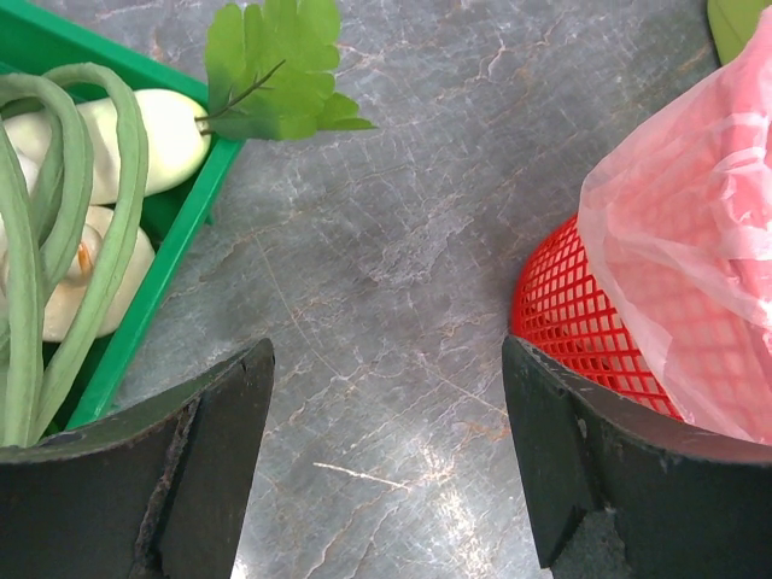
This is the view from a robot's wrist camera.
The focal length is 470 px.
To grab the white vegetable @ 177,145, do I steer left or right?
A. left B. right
A
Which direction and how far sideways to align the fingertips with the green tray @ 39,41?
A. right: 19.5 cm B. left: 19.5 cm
B
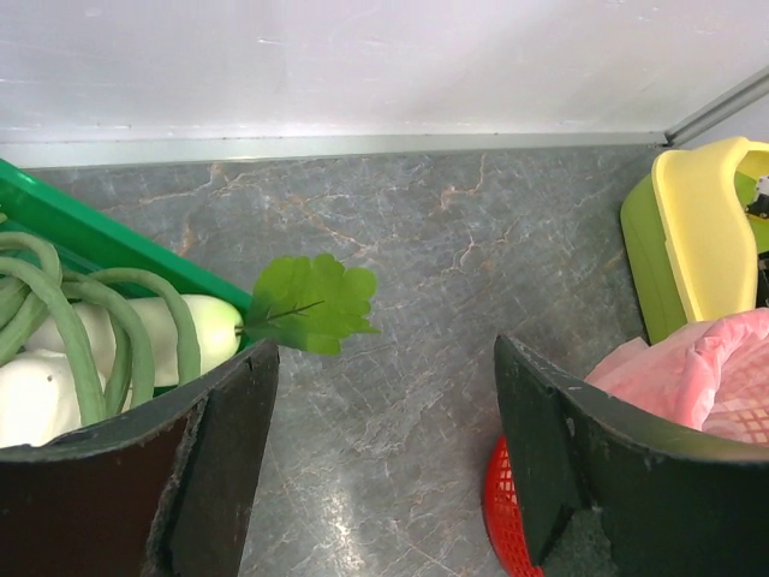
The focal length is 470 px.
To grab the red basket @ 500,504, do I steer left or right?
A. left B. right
B
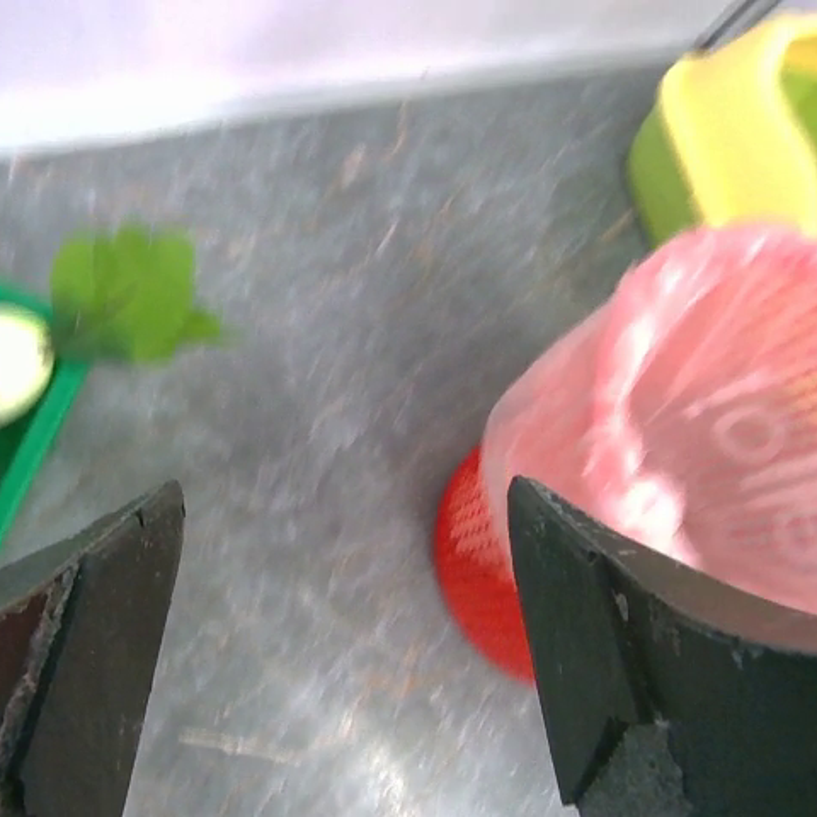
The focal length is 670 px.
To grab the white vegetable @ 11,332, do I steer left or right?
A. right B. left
B
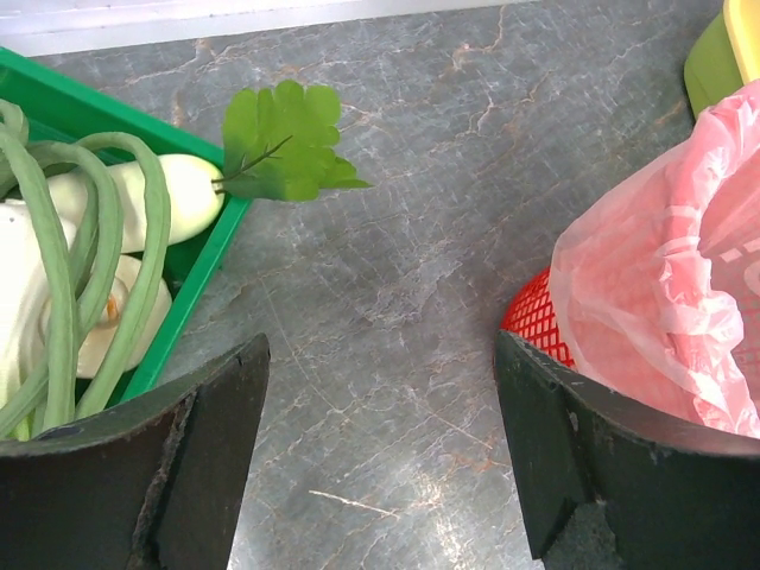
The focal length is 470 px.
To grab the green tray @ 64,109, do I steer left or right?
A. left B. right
A
